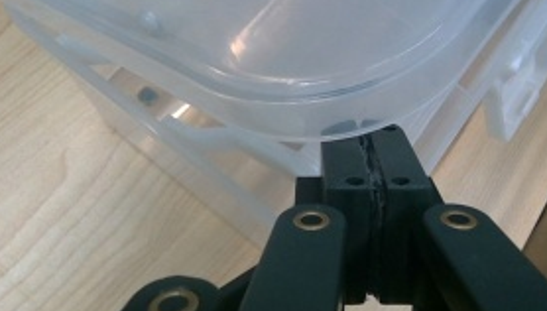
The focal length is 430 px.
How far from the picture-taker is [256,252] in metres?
0.250

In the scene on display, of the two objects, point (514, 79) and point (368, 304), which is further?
point (368, 304)

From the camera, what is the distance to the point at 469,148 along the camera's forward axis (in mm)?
281

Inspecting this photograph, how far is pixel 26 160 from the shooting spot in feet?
0.863

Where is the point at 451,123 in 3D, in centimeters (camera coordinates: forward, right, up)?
(18.2, 7.9, 1.4)

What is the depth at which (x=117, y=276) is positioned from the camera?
24.2 centimetres

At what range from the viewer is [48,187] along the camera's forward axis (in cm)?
25.8

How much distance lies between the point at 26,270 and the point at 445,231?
0.239 metres

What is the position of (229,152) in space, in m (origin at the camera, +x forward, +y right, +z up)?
(0.270, -0.026, 0.002)

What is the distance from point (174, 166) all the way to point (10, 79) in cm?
11.6

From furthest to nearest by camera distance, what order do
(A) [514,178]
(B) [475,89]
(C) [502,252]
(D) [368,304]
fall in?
1. (A) [514,178]
2. (D) [368,304]
3. (B) [475,89]
4. (C) [502,252]

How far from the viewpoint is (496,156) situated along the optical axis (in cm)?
28.0

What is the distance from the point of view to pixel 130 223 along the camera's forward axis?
0.253 m

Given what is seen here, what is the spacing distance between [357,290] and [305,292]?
31mm

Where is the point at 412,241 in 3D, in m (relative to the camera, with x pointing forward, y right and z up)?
(0.082, 0.028, -0.017)

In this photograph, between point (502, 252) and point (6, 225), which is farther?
point (6, 225)

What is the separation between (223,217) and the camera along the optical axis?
256 millimetres

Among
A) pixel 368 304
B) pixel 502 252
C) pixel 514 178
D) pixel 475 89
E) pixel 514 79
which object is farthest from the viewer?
pixel 514 178

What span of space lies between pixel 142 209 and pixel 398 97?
0.604ft

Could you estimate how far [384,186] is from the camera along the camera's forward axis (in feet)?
0.289

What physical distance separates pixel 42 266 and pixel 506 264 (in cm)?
24.4

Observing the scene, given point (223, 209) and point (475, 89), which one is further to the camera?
point (223, 209)
